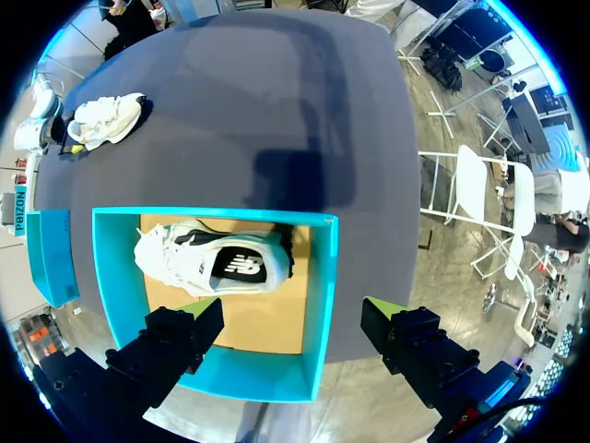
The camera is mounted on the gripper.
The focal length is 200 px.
Operator: Point (256, 118) — depth?
Options: 326.0cm | 32.8cm | 70.5cm | 151.6cm
Robot: 32.8cm
Operator: Of point (440, 269) and point (237, 151), which has the smaller depth?
Options: point (440, 269) | point (237, 151)
Robot: point (237, 151)
Operator: Is the camera more than 20cm away from point (236, 240)?
Options: Yes | No
Robot: Yes
